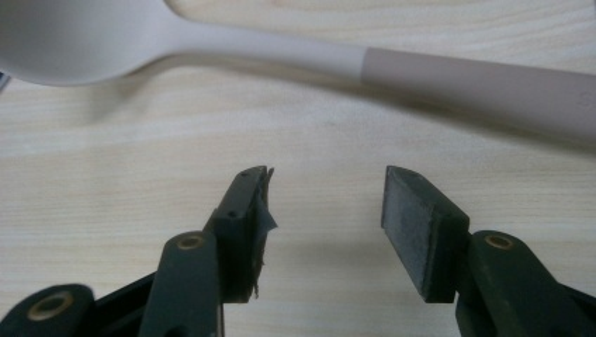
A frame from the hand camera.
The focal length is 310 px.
What is the distance between the camera and the point at x=561, y=159?
A. 12.0 cm B. 18.8 cm
A
Give the depth of the point at x=228, y=94 relative to the camera.
A. 15.8 cm B. 7.8 cm C. 3.8 cm D. 1.9 cm
A
How far is it from the point at x=145, y=159 over to the point at x=561, y=159?
A. 30.9 cm B. 19.7 cm C. 76.4 cm D. 48.6 cm
B
The point at x=41, y=148 from the point at x=228, y=94, distance?
A. 13.3 cm B. 7.1 cm
A
what is distance of the point at x=41, y=148 to the camera
A. 8.9 cm B. 19.2 cm C. 4.1 cm D. 41.6 cm
B
Let me check the distance from the point at x=87, y=263 to the point at x=420, y=52.
A. 48.8 cm B. 32.4 cm C. 21.4 cm
C
Along the viewing direction, how far away is the point at x=87, y=263?
A. 34.7 cm B. 18.1 cm
B
What's the depth to the point at x=420, y=52?
A. 13.4 cm B. 9.1 cm C. 4.1 cm D. 6.1 cm
A
